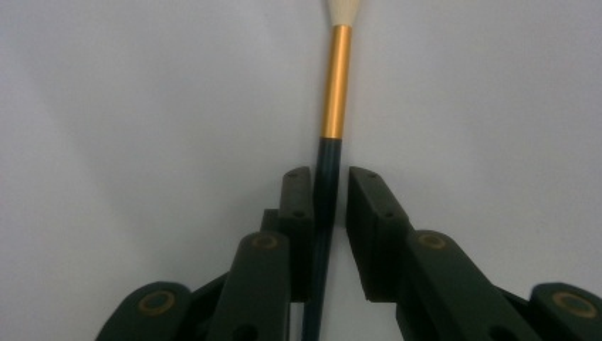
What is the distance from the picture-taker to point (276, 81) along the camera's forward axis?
0.103m

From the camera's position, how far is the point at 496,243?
4.31 inches

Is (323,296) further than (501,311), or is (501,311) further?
(323,296)

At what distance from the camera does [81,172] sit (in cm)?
10.8

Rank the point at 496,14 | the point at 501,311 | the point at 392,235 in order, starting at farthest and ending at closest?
the point at 496,14, the point at 392,235, the point at 501,311

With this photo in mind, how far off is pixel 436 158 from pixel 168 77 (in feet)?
0.312

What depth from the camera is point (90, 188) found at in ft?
0.357

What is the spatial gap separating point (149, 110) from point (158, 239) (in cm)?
4.6

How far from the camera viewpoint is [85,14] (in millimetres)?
101

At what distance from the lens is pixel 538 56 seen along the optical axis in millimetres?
101

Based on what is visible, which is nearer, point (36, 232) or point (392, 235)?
point (392, 235)

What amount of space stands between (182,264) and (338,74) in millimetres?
85

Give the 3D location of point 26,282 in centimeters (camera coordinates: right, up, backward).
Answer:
(-10.2, -4.1, -11.4)

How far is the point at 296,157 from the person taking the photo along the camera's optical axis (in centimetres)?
10.6

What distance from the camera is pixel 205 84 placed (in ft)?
0.339

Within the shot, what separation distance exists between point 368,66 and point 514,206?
0.071m

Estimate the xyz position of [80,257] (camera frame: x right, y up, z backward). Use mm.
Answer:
(-81, -32, -113)

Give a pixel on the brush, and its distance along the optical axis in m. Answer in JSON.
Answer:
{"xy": [331, 107], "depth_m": 0.086}
